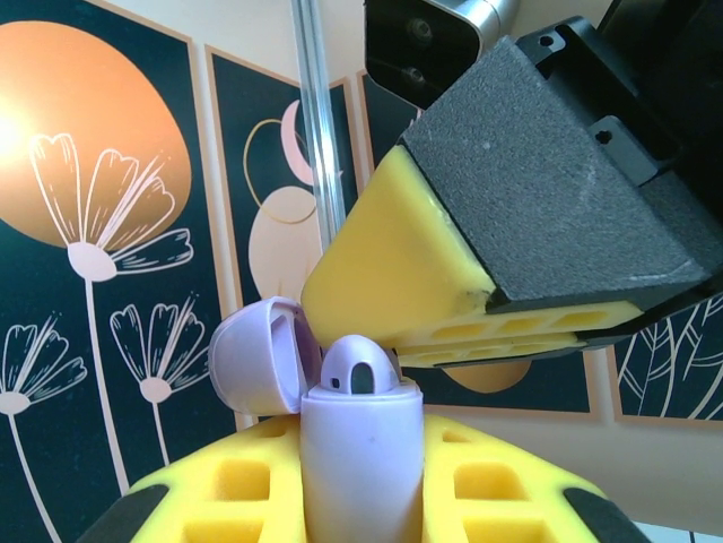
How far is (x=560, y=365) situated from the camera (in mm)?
676

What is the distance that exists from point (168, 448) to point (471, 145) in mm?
595

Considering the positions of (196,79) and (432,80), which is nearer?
(432,80)

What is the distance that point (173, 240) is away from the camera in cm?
59.6

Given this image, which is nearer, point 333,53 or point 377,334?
point 377,334

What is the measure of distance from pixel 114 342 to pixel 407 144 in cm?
53.6

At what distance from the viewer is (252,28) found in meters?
0.77

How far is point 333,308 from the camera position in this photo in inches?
3.59

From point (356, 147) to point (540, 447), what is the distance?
0.60 metres

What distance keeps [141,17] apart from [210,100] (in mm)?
132

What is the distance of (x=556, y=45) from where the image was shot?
0.310ft

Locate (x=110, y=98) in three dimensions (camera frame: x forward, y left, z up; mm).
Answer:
(545, 307, 215)

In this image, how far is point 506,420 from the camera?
724mm

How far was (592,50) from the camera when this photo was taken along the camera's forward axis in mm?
94

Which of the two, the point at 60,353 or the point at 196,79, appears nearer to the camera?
the point at 60,353

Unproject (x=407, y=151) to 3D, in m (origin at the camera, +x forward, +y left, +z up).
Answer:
(0.081, -0.009, 0.022)

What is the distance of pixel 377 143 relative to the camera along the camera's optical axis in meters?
0.81

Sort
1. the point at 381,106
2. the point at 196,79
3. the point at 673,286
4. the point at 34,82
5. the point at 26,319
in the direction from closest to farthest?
the point at 673,286 < the point at 26,319 < the point at 34,82 < the point at 196,79 < the point at 381,106

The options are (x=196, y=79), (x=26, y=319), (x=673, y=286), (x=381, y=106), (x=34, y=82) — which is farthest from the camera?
(x=381, y=106)

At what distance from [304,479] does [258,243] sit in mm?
679

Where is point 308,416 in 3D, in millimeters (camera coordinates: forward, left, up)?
(68, 8, -22)

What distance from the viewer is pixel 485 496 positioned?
0.234ft

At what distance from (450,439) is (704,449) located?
0.69 meters
